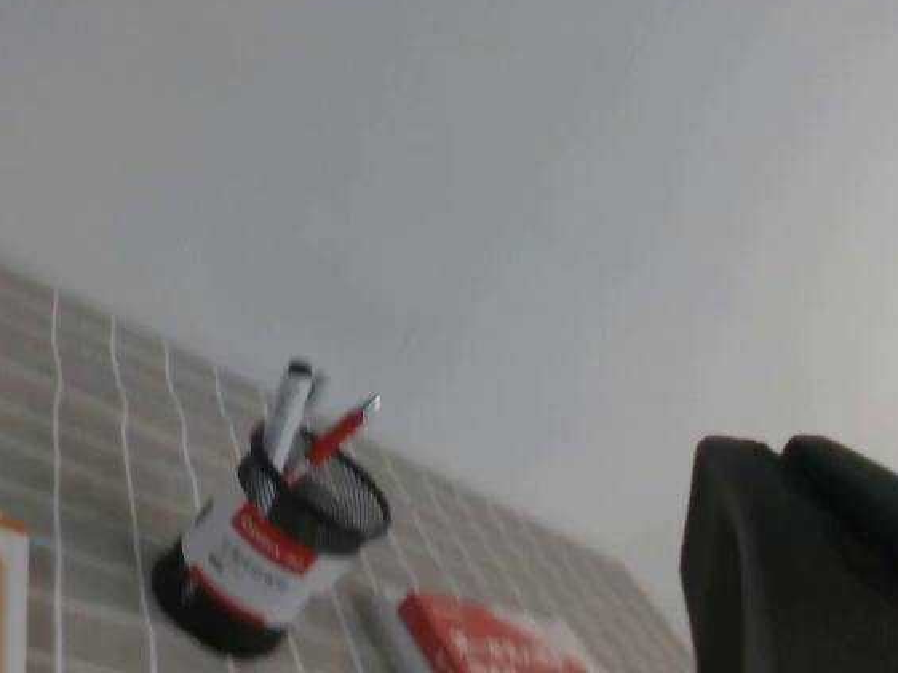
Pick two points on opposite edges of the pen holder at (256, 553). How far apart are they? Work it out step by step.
True size ≈ 11.9 cm
Opposite edges: (200, 639), (342, 452)
Size in the image = sqrt((342 - 200)^2 + (639 - 452)^2) = 235 px
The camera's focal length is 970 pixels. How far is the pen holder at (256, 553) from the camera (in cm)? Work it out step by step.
Depth = focal length * true size / size in the image = 970 * 11.9 / 235 = 49.1 cm
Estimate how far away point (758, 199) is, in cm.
95.9
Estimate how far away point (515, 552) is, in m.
0.92
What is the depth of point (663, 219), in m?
0.94
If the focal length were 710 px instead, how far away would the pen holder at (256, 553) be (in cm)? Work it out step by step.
Depth = focal length * true size / size in the image = 710 * 11.9 / 235 = 36.0 cm
